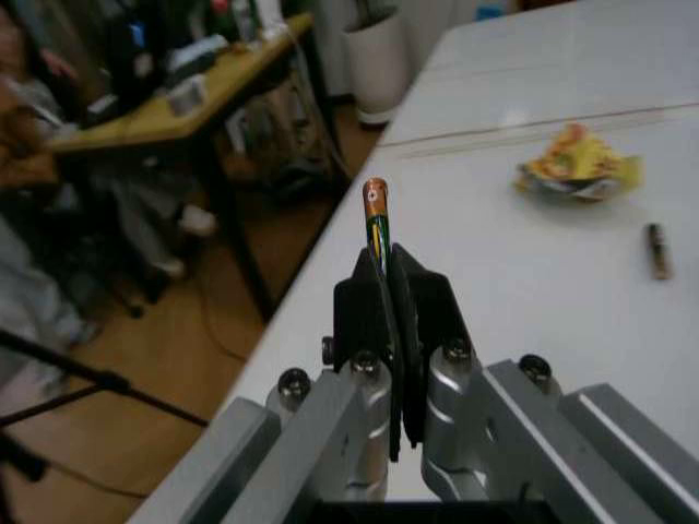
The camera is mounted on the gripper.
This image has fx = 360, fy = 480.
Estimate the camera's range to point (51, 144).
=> 147.1 centimetres
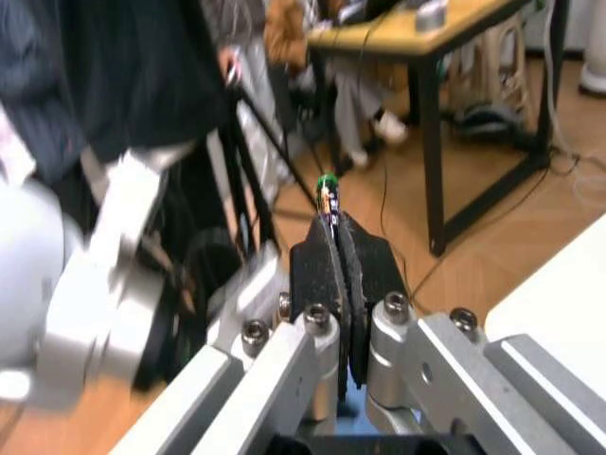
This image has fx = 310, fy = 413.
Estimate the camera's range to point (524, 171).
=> 150.1 centimetres
